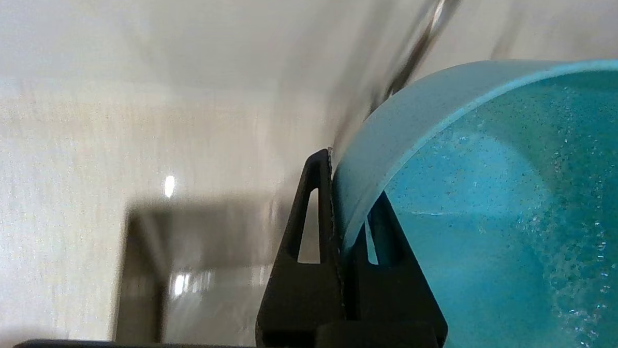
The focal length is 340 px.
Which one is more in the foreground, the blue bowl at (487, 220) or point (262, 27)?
blue bowl at (487, 220)
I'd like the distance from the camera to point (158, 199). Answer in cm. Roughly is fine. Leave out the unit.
35
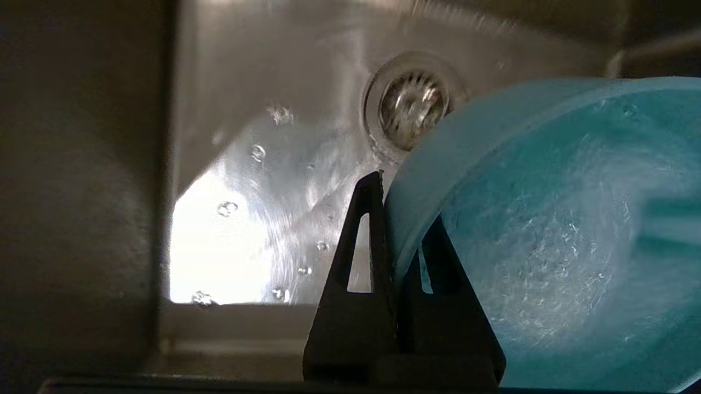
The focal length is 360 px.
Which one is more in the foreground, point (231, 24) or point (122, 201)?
point (122, 201)
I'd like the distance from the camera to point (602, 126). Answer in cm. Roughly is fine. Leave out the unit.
12
